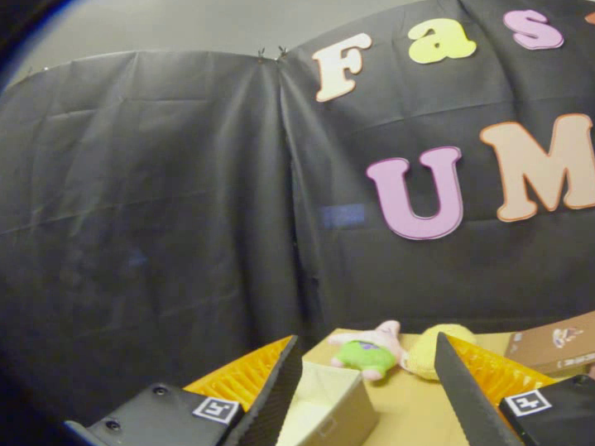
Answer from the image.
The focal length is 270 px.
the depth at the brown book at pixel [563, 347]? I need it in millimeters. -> Approximately 268 millimeters.
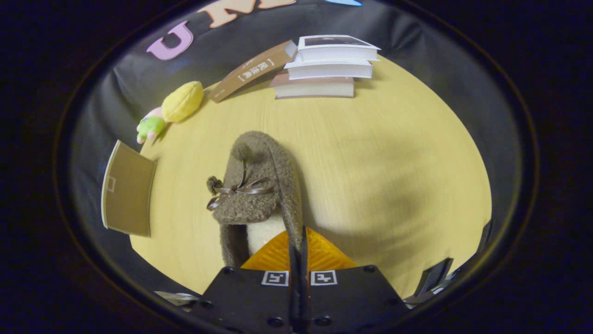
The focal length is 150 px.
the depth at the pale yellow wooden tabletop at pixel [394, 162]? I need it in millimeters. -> Approximately 185 millimeters.
